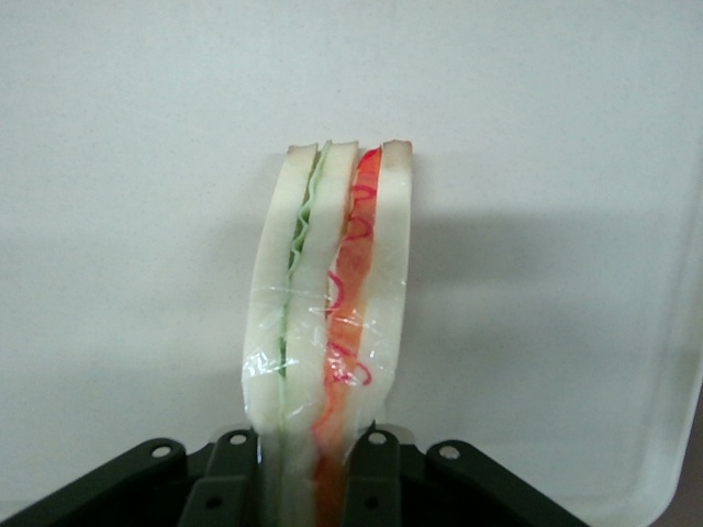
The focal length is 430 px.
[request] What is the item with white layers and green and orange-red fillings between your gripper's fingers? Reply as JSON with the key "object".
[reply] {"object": "sandwich"}
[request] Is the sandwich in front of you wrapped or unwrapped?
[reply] Wrapped in clear plastic
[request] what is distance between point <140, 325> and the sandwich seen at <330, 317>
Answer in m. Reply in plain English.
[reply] Estimated: 0.117 m.
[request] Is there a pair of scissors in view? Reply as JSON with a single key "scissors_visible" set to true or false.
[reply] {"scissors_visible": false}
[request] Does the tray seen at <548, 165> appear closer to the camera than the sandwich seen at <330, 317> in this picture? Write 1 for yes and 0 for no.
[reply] 0
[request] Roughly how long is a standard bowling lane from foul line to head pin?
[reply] About 18 metres (60 feet)
